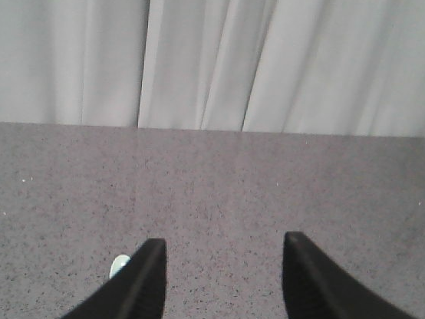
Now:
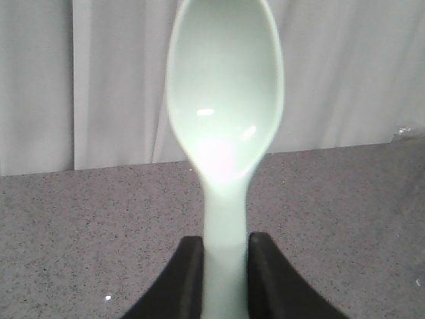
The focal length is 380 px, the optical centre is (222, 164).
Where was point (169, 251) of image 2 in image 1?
[210, 190]
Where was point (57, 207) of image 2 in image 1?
[123, 150]
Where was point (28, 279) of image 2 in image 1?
[99, 192]
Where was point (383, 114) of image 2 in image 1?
[418, 108]
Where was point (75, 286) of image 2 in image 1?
[134, 201]
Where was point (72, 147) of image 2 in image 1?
[138, 107]
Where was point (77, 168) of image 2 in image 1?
[139, 126]
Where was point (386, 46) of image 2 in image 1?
[419, 41]
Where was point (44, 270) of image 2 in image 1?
[111, 188]
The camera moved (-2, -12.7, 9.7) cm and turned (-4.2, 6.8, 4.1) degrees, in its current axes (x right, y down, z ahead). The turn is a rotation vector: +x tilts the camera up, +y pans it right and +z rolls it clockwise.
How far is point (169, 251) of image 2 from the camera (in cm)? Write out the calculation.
Match in image 1: (210, 190)
Lens distortion: small
Without the rotation = (210, 190) rotated by (4.2, -6.8, -4.1) degrees = (165, 165)
Parallax in y = 165 - 251 = -86 px
Pixels from centre = 165 - 164 = 1 px
Depth = (focal length * move down - pixels from centre * move ahead) / parallax = (380 * (-12.7) - 1 * 9.7) / (-86) = (-4826 - 9.7) / (-86) = -4835.7 / (-86) = 56.2 cm
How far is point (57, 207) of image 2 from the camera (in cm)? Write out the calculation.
Match in image 1: (123, 150)
Lens distortion: small
Without the rotation = (123, 150) rotated by (4.2, -6.8, -4.1) degrees = (71, 130)
Parallax in y = 130 - 207 = -77 px
Pixels from centre = 130 - 164 = -34 px
Depth = (focal length * move down - pixels from centre * move ahead) / parallax = (380 * (-12.7) - (-34) * 9.7) / (-77) = (-4826 - (-329.8)) / (-77) = -4496.2 / (-77) = 58.4 cm
